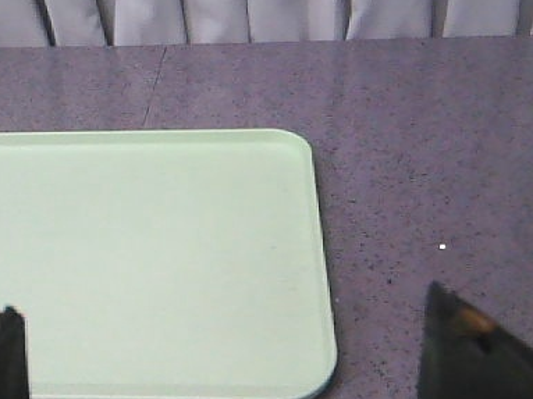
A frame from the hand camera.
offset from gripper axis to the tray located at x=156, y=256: left: 0.038 meters and down: 0.143 meters
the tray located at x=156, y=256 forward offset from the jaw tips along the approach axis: 0.305 meters
